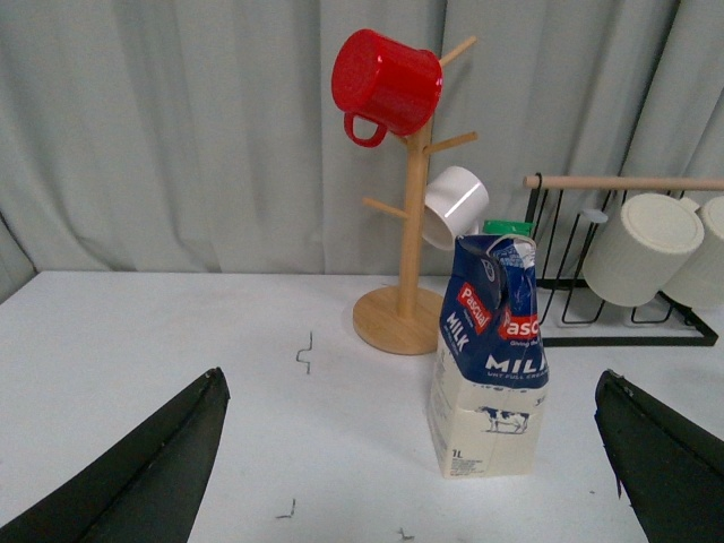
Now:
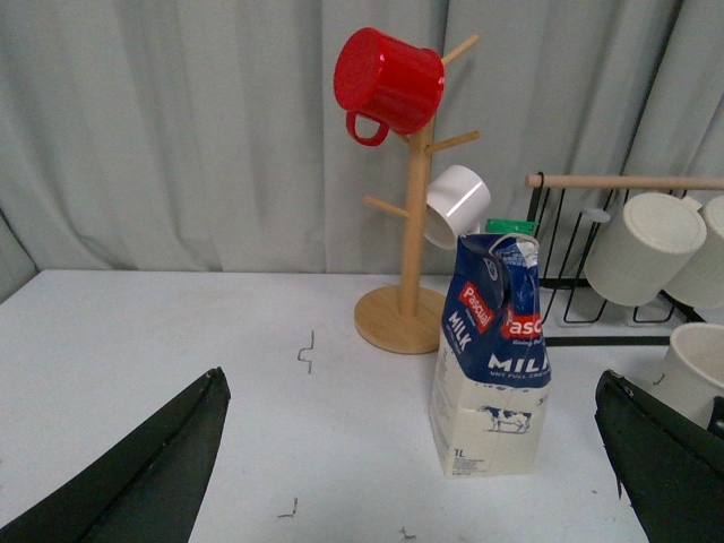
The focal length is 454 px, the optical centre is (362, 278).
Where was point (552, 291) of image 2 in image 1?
[550, 291]
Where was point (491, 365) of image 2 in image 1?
[489, 366]
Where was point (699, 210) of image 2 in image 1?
[697, 211]
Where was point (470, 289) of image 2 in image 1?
[467, 289]
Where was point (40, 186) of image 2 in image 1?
[38, 187]
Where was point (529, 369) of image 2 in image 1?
[527, 370]
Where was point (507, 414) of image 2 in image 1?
[505, 415]
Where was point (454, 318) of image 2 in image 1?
[452, 319]
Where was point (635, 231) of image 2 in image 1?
[632, 232]
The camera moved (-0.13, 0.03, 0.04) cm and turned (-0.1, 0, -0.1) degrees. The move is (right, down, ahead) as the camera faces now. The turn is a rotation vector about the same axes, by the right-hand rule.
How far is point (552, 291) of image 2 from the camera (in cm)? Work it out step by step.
In image 1: (550, 291)
Lens distortion: small
Without the rotation = (550, 291) rotated by (0.1, 0, 0.1) degrees = (550, 291)
Shift in x = 550 - 552 = -2 px, too small to triangulate
Depth by eye ≈ 60.5 cm
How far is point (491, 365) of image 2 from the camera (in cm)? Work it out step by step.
In image 1: (489, 366)
Lens distortion: small
Without the rotation = (489, 366) rotated by (0.1, 0, 0.1) degrees = (489, 365)
Shift in x = 489 - 491 = -2 px, too small to triangulate
Depth by eye ≈ 29.7 cm
